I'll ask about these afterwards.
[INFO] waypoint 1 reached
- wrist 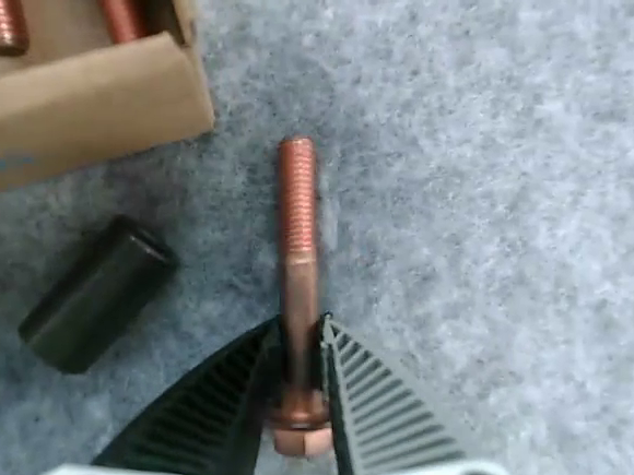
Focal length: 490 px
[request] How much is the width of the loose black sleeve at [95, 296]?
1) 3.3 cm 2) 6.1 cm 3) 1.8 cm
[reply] 3
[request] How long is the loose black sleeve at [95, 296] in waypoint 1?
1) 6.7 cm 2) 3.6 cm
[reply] 2
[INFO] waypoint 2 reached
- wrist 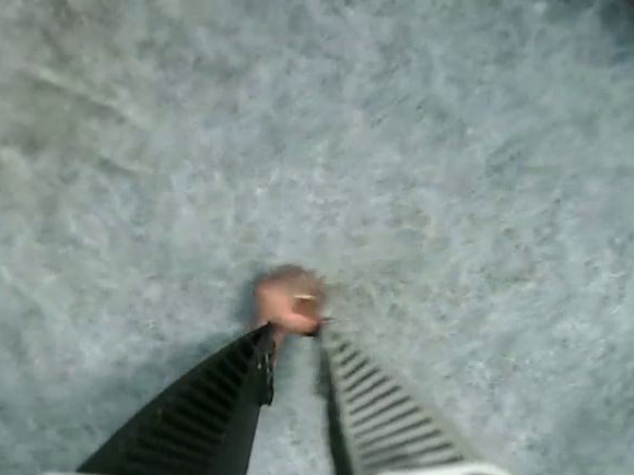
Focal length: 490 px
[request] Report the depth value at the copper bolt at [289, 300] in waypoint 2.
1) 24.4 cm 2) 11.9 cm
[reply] 2
